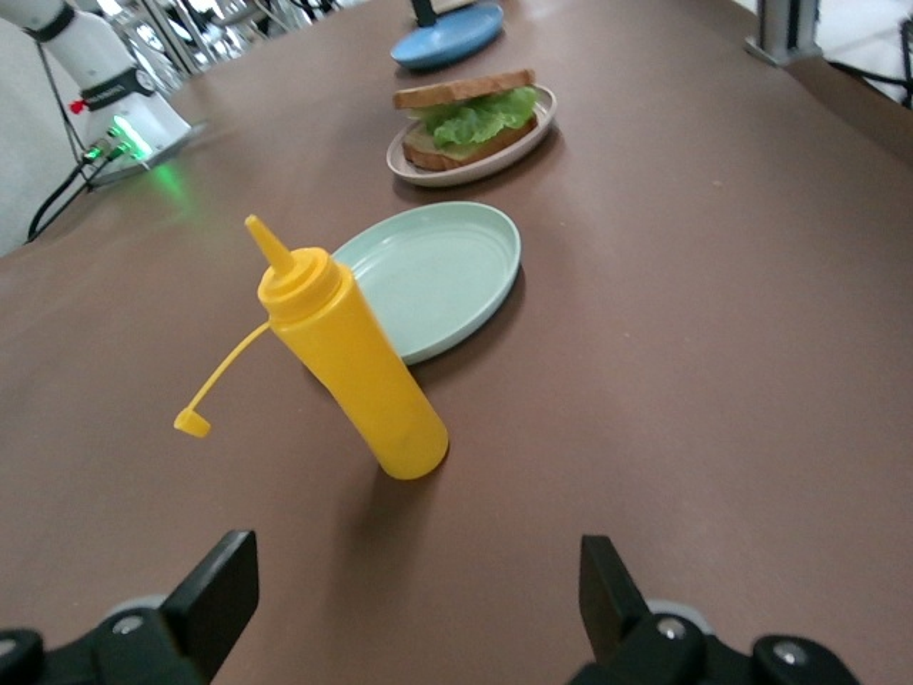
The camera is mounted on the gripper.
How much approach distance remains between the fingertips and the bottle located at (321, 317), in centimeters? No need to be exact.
Roughly 9cm.
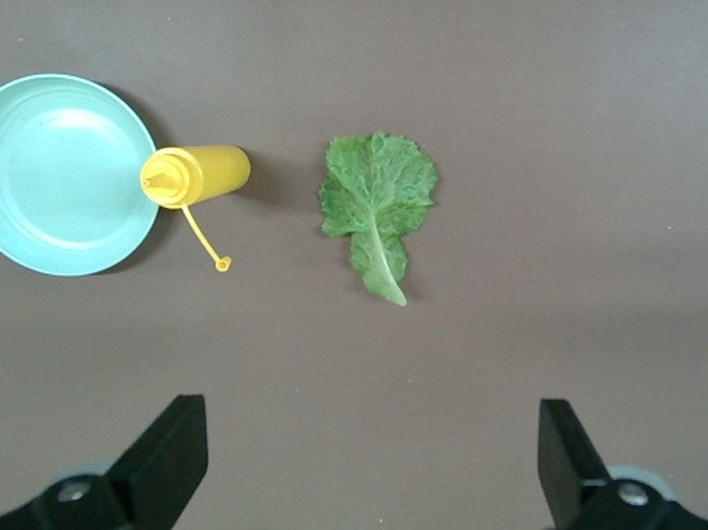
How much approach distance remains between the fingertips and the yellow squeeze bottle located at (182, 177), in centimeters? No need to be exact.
Roughly 27cm.
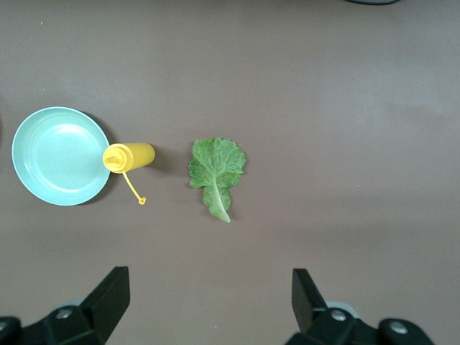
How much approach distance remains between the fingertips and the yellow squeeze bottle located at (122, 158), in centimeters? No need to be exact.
Roughly 27cm.
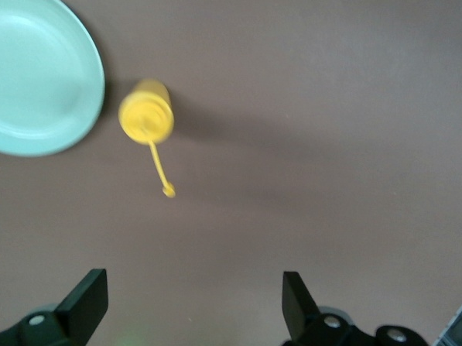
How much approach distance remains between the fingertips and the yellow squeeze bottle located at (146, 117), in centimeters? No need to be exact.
Roughly 11cm.
